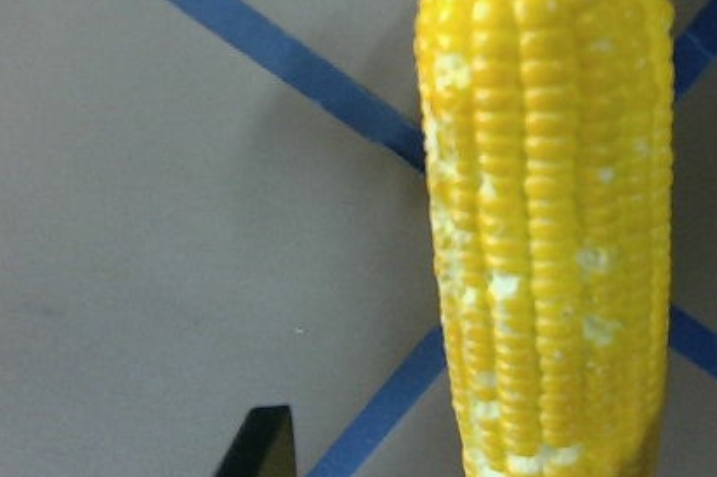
Q: wrist camera vertical offset from the tool axis to the corn at [544, 59]
A: 7.2 centimeters up
